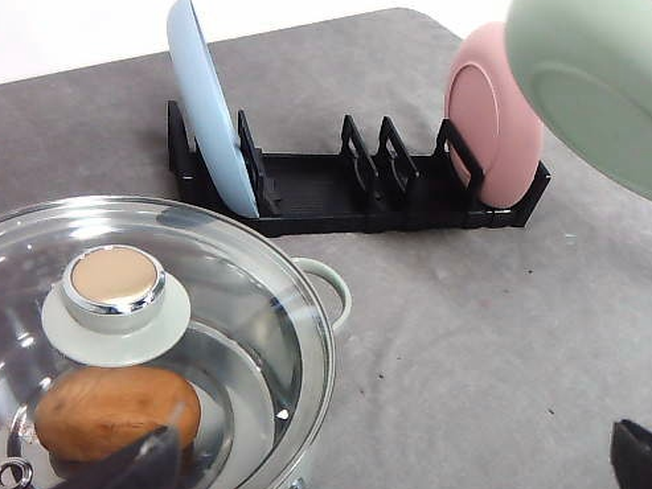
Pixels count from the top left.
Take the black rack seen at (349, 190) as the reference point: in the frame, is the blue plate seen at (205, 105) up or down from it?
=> Up.
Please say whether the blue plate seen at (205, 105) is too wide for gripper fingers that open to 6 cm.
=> No.
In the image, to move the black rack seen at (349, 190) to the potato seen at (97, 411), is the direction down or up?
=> Down.
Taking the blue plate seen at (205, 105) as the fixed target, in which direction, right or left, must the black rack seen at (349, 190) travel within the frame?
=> Left.
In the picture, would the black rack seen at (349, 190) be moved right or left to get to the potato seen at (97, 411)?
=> Left.
